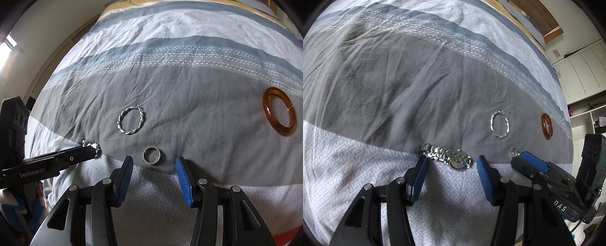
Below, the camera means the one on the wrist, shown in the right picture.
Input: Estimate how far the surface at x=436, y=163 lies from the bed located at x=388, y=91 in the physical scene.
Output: Just about 9 cm.
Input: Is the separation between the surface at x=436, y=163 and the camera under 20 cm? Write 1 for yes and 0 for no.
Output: 1
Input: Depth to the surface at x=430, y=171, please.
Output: That's 11 cm.
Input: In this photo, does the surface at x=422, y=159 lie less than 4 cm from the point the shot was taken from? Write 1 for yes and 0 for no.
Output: 0
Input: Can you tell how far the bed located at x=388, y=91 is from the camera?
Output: 10 cm from the camera.
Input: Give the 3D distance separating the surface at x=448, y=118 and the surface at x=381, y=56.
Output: ~11 cm
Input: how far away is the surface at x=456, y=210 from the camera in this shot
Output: I'd estimate 11 cm.
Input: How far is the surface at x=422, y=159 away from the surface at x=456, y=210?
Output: roughly 7 cm
